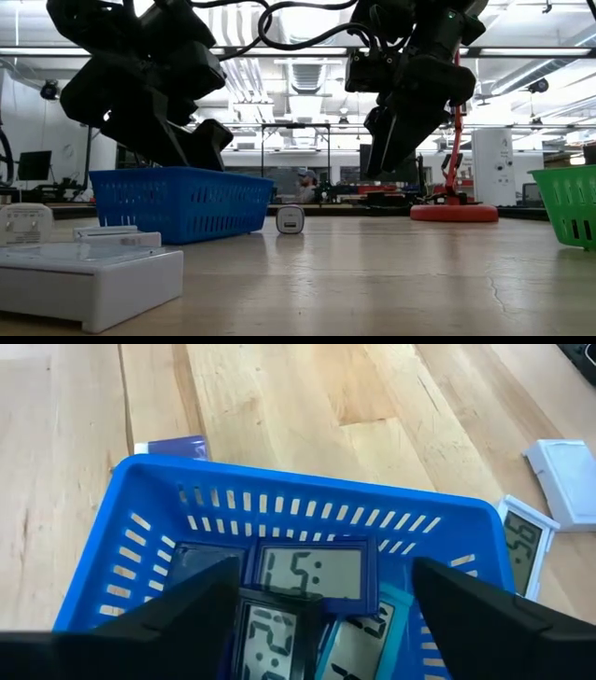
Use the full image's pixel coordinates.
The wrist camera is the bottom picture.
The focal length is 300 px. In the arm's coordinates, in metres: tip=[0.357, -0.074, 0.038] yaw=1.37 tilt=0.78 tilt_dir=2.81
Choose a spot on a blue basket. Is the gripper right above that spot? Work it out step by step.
Blue basket: at (152, 492)
Going straight down, the gripper lands at: (316, 583)
Error right in the image: about -0.070 m
Error up in the image: about 0.032 m
Image right, in the arm's axes = (cos(yaw), sin(yaw)) = (cos(1.37), sin(1.37)) = (0.199, 0.980)
Image up, in the arm's axes = (-sin(yaw), cos(yaw)) = (-0.980, 0.199)
Move = error right * image right + error up * image up = -0.070 * (0.199, 0.980) + 0.032 * (-0.980, 0.199) = (-0.045, -0.062) m
Target = tip + move = (0.357, -0.074) + (-0.045, -0.062) = (0.312, -0.136) m
Length of the move = sqrt((-0.045)^2 + (-0.062)^2) = 0.077 m
Lined up (within 0.02 m)? 0.077 >= 0.02, so no
